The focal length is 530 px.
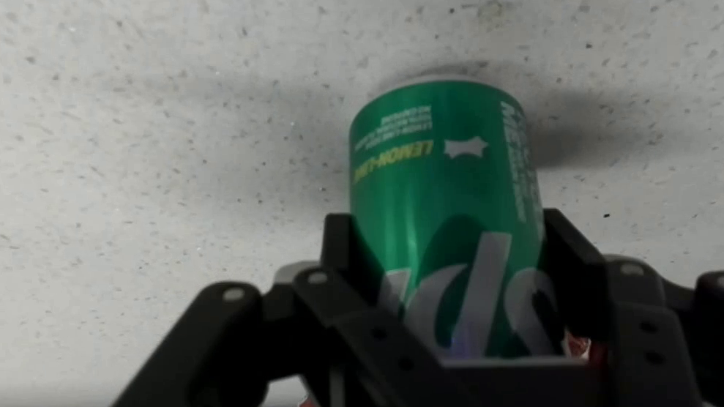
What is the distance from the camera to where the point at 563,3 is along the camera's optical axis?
0.15 metres

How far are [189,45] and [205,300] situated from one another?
8.0cm

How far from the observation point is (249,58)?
0.523ft

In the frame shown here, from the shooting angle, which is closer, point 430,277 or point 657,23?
point 430,277

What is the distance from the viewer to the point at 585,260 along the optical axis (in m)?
0.13

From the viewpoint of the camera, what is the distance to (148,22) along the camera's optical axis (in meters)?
0.15

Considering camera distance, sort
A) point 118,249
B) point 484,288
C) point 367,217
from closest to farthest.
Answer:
point 484,288 < point 367,217 < point 118,249

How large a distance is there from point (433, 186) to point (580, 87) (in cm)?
7.4

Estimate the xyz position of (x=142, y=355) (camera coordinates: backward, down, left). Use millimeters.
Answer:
(-350, 100, 144)

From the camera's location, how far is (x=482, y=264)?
0.431ft

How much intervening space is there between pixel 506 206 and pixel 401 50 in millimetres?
57

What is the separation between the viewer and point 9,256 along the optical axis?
0.24m

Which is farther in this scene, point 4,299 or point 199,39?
point 4,299

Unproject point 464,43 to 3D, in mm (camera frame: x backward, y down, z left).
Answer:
(-160, -48, -31)

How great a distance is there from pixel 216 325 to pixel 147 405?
22mm

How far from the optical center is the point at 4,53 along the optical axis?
0.15m

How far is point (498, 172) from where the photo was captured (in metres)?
0.14

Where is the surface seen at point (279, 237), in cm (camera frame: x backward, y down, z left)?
(-24.3, 1.5, 3.8)

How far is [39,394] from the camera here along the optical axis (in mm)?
401

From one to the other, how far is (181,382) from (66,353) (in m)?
0.30

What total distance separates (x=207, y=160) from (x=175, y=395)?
0.12 m

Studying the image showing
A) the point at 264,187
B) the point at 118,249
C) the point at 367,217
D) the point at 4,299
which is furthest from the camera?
the point at 4,299
